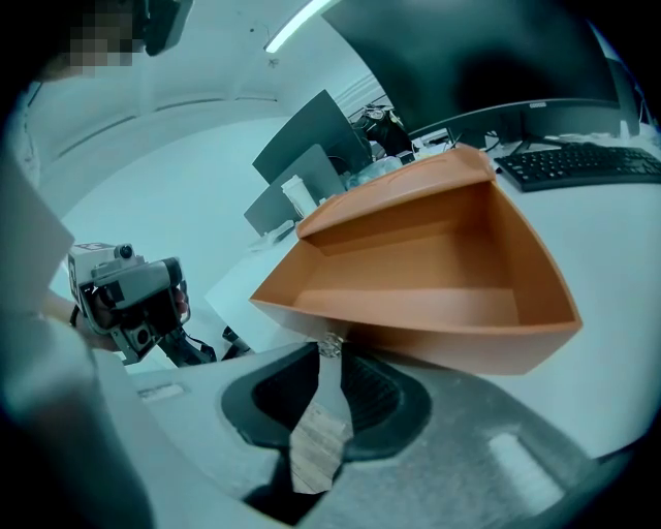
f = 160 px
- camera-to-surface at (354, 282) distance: 18 centimetres
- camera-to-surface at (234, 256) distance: 169 centimetres
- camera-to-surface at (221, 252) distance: 158 centimetres
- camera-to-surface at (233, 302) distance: 42 centimetres
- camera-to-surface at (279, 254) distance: 53 centimetres
